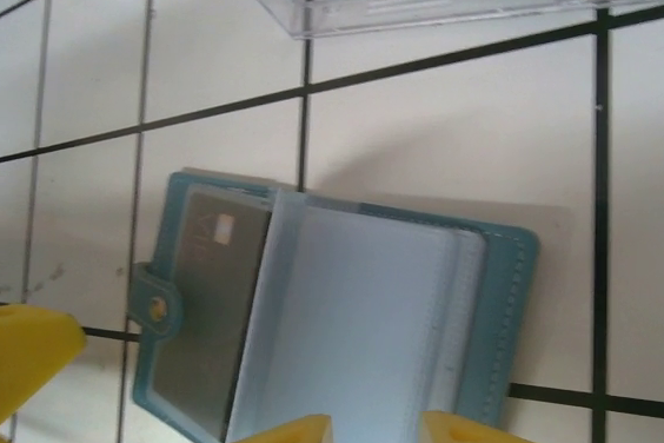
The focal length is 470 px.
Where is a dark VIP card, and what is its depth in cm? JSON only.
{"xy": [223, 231], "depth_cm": 17.5}
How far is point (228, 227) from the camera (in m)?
0.173
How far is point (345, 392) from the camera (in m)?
0.139
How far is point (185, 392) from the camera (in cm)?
17.9
